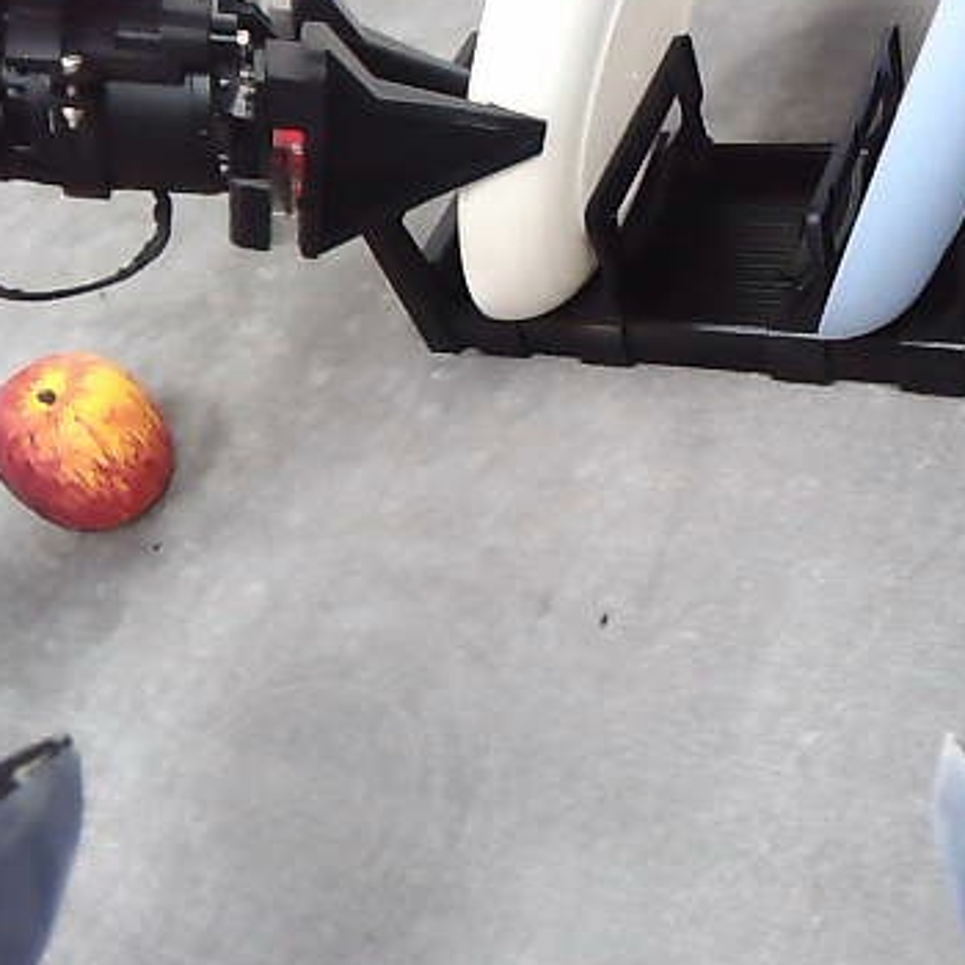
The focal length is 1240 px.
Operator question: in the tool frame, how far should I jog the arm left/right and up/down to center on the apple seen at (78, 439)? The gripper should go 7.3 in left and 3.0 in down.
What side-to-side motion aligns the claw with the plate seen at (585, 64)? It comes to 0.6 in right.
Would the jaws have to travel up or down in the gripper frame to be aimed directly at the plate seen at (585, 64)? In gripper coordinates, the vertical direction toward the plate seen at (585, 64) is up.
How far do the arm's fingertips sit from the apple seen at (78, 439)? That's about 16.7 in.
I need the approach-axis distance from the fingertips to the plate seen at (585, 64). The plate seen at (585, 64): 12.1 in.
